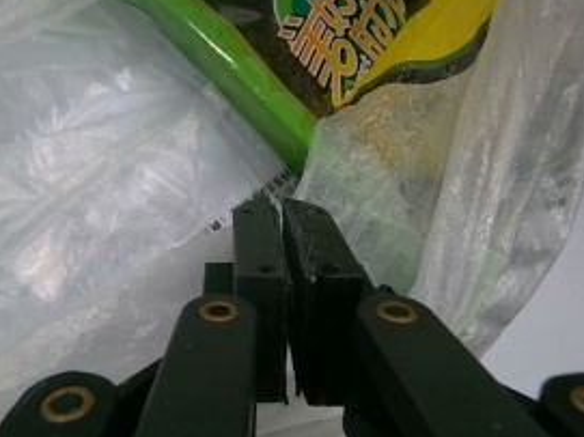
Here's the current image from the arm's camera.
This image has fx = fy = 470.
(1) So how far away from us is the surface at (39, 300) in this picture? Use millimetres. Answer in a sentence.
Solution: The z-distance from the camera to the surface at (39, 300) is 88 millimetres.
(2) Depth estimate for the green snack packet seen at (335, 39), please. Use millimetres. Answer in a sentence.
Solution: The depth of the green snack packet seen at (335, 39) is 148 millimetres.
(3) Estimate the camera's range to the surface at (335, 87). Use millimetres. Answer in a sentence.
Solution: The range from the camera to the surface at (335, 87) is 146 millimetres.
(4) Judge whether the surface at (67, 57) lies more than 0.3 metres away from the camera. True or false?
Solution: False
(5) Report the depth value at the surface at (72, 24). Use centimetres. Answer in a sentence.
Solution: The depth of the surface at (72, 24) is 11.8 centimetres.
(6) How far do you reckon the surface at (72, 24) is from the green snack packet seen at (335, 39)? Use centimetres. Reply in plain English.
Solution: Straight-line distance, the surface at (72, 24) to the green snack packet seen at (335, 39): 7.7 centimetres.
